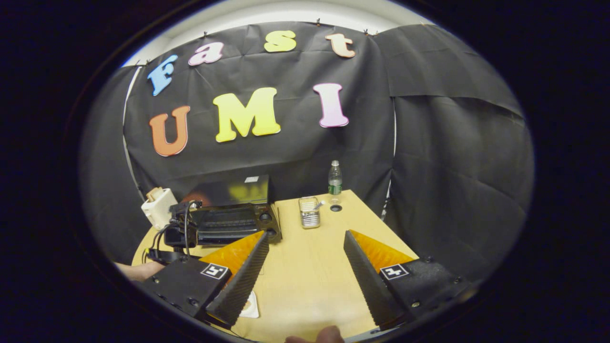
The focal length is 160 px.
Question: Is the point at (263, 88) less than 100 cm away from where the picture was taken?
A) No
B) Yes
Answer: B)

Question: How far is the wooden table near (310, 267) to the small metal basket near (309, 213)?
A) 22.2 cm
B) 46.0 cm
Answer: A)

Question: When you look at this picture and think about how far things are from the camera, which would you say is nearer, the wooden table near (310, 267) or the small metal basket near (309, 213)?
A) the wooden table
B) the small metal basket
Answer: A)

